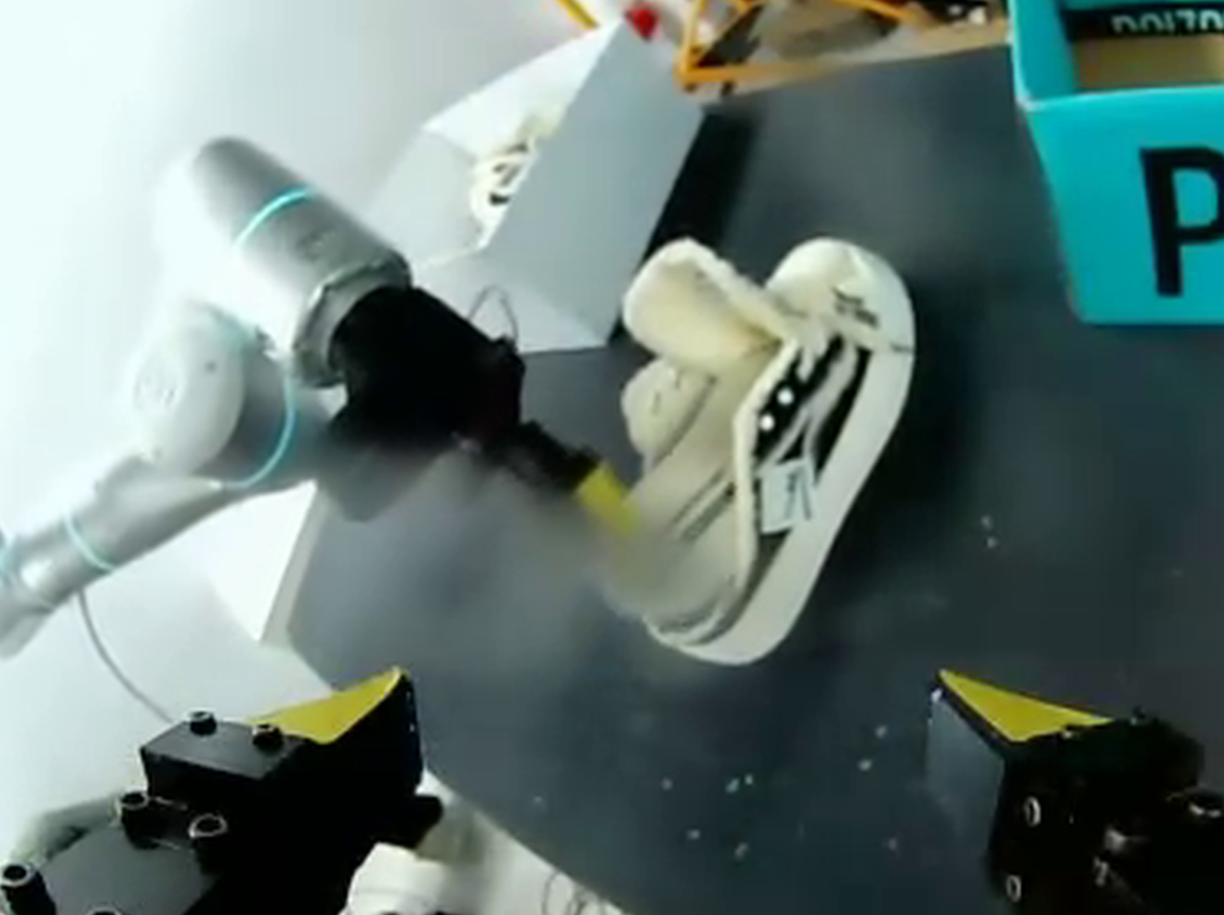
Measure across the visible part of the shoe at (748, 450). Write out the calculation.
Actual span ≈ 13.3 cm
Endpoints: (636, 443), (878, 458)
Span in the image = √((878 - 636)² + (458 - 443)²) = 242 px
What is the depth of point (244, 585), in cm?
122.4
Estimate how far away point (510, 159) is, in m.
0.689
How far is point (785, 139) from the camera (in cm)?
56.4
